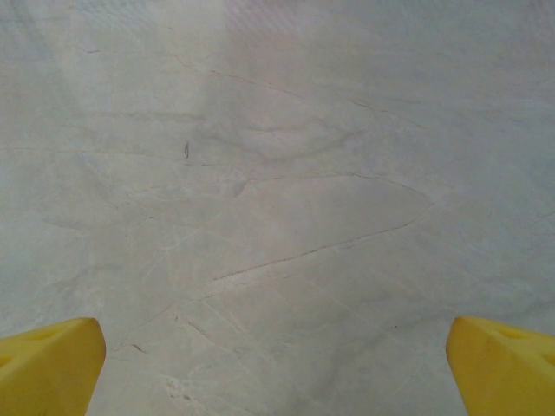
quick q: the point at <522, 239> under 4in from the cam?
No
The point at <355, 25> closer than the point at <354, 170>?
No
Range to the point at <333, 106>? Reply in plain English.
By my estimate, the point at <333, 106> is 8.9in from the camera.
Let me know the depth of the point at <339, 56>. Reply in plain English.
From where the picture was taken, the point at <339, 56> is about 10.3in away.
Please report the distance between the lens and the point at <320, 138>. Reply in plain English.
The point at <320, 138> has a depth from the camera of 8.1in.
